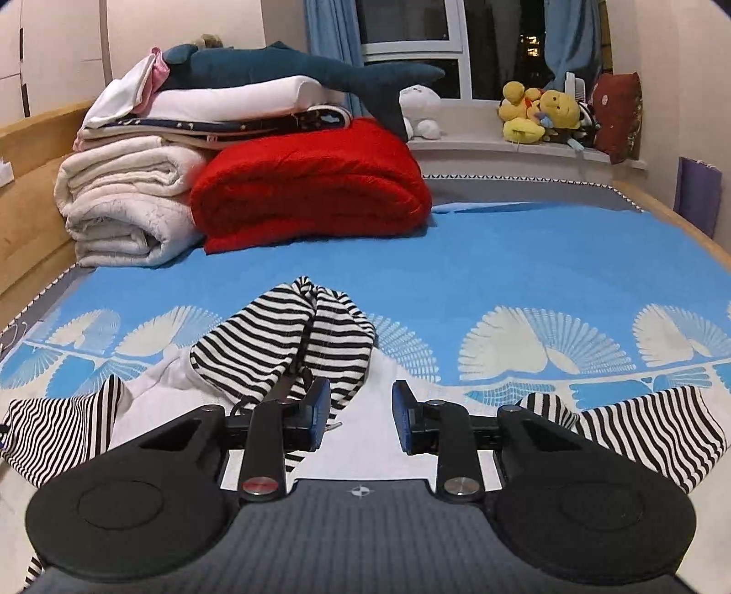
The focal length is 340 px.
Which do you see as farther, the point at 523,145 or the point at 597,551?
the point at 523,145

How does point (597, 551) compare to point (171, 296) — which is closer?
point (597, 551)

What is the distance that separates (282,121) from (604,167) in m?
1.19

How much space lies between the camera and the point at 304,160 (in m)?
0.66

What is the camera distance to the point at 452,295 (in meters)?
0.56

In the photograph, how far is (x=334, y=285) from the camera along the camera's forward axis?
627 millimetres

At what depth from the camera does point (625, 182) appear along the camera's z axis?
1.01 meters

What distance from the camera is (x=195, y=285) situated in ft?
2.26

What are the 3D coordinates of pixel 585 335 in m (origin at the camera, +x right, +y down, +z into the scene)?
(0.338, 0.042, 0.437)

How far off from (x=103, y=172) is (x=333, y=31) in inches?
50.17

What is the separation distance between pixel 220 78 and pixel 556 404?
1.05m

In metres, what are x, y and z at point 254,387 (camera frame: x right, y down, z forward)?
(-0.121, 0.090, 0.366)

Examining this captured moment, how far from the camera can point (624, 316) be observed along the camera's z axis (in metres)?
0.45

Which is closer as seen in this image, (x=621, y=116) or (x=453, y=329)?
(x=453, y=329)

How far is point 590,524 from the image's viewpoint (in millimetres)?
39

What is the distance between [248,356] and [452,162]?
3.326 feet

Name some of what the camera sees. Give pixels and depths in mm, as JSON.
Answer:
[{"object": "striped sleeve", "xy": [640, 430], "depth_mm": 280}, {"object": "bed cover", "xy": [503, 265], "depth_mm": 624}, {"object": "plush shark", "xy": [297, 69], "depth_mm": 729}, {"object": "folded red blanket", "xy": [315, 183], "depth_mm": 689}]

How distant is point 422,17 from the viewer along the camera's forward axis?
4.699 ft
